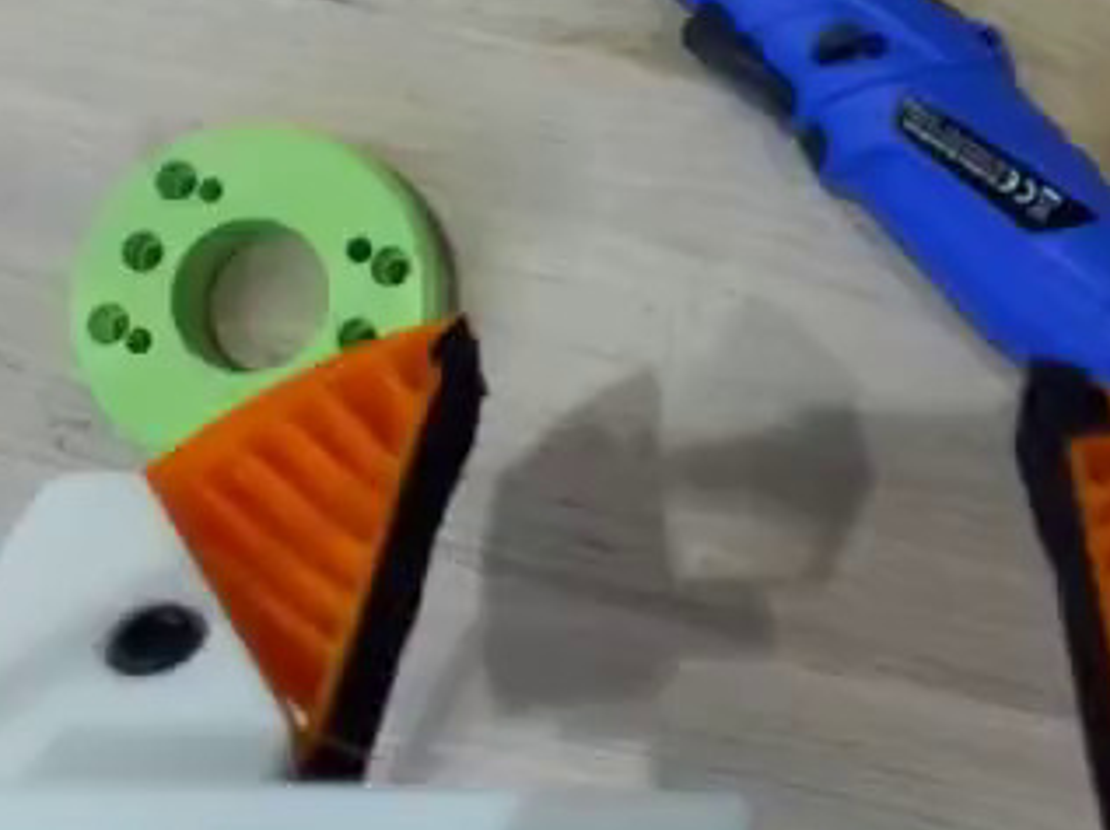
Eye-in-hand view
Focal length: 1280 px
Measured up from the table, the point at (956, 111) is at 4.1 centimeters.
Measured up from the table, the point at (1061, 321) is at 3.9 centimeters.
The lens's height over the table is 32.4 centimeters.
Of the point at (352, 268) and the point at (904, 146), the point at (904, 146) is higher.
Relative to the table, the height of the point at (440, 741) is 0.0 centimeters.
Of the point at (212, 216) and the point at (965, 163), the point at (212, 216) is lower.
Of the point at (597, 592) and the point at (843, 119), the point at (843, 119) is higher.
